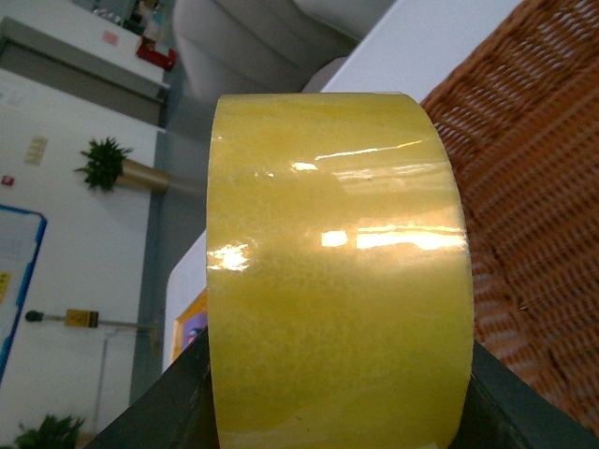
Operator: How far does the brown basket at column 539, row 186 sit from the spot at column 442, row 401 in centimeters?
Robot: 26.4 centimeters.
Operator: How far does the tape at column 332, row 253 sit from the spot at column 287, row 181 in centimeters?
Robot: 1.6 centimeters.
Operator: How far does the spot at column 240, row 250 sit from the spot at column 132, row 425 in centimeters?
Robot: 3.3 centimeters.
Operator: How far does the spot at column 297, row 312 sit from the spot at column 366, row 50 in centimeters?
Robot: 52.3 centimeters.
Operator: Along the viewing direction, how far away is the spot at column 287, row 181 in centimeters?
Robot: 6.9 centimeters.
